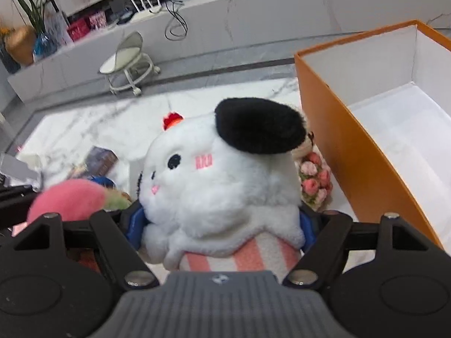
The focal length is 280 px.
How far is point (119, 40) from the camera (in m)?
1.63
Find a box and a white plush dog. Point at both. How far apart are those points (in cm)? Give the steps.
Box: pixel (417, 127), depth ≈ 32.2 cm
White plush dog: pixel (219, 186), depth ≈ 9.2 cm
Gap in the image plane ≈ 27.7 cm
Depth gap = 32.2 − 9.2 = 23.0 cm
Straight-line distance = √(gap in the image plane² + depth gap²) = √(27.7² + 23.0²) = 36.0 cm
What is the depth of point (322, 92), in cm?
27.7
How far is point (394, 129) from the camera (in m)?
0.33
